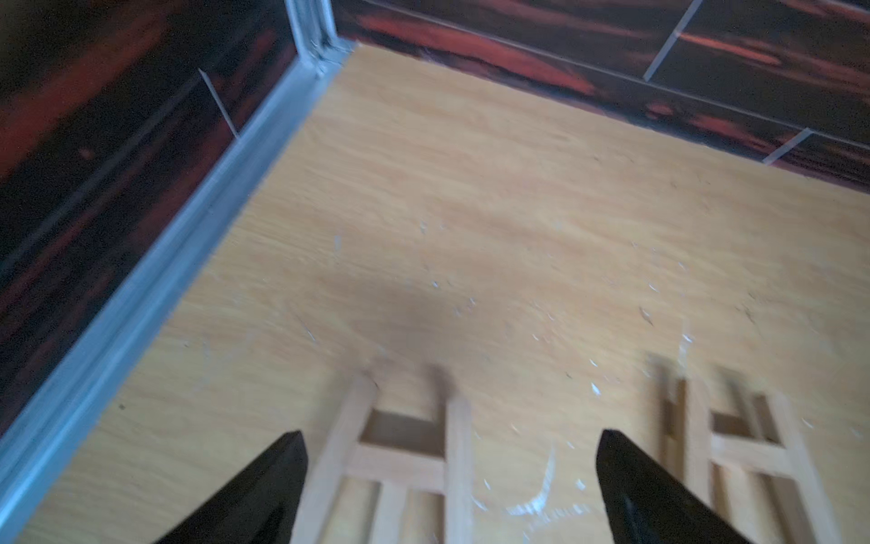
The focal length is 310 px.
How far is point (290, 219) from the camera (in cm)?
30.7
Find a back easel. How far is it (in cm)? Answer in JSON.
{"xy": [403, 471], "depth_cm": 19.8}
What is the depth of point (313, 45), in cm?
43.3
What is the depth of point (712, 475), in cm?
24.6
